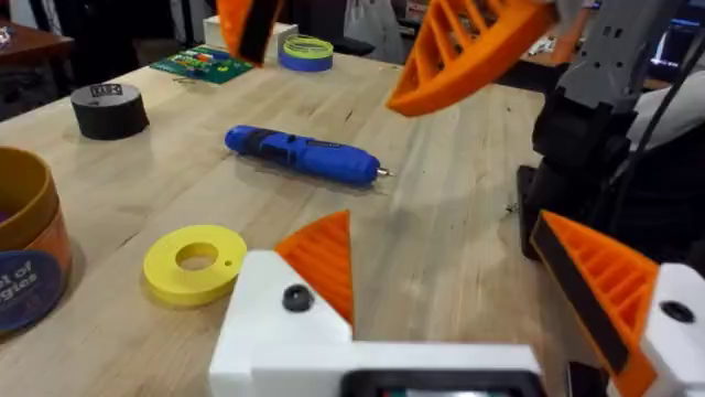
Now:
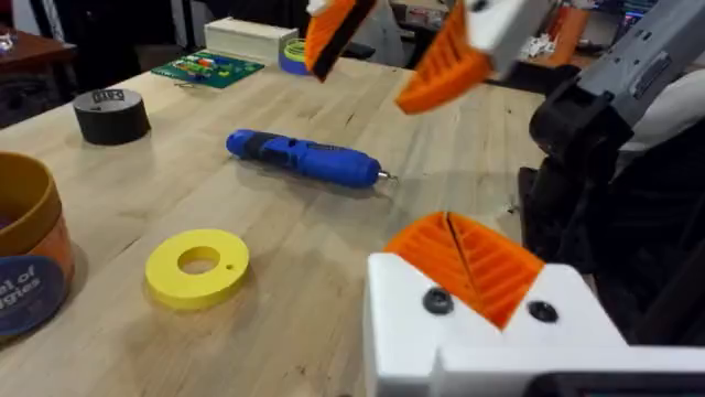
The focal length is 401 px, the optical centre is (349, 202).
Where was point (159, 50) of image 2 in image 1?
[157, 45]
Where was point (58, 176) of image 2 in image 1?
[56, 171]
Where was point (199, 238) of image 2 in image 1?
[198, 234]
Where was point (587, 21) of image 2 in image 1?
[586, 20]
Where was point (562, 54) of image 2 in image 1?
[561, 53]
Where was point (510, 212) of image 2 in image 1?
[509, 210]
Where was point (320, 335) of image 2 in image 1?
hidden
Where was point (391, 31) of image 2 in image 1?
[391, 28]
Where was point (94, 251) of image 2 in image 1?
[91, 247]
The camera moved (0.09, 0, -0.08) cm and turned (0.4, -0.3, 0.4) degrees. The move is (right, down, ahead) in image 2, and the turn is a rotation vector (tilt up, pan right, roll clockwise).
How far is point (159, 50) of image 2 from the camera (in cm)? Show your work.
Match in image 1: (157, 45)
Lens distortion: small
Corrected for the turn = (157, 45) rotated by (-0.4, 0.3, -0.4) degrees = (159, 50)
Parallax in x = 159 - 159 = 0 px, too small to triangulate
Estimated depth ≈ 208.9 cm
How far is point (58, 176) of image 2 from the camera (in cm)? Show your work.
Match in image 1: (56, 171)
Lens distortion: small
Corrected for the turn = (56, 171) rotated by (-0.4, 0.3, -0.4) degrees = (59, 176)
Parallax in x = 59 - 58 = 1 px, too small to triangulate
Estimated depth ≈ 47.6 cm
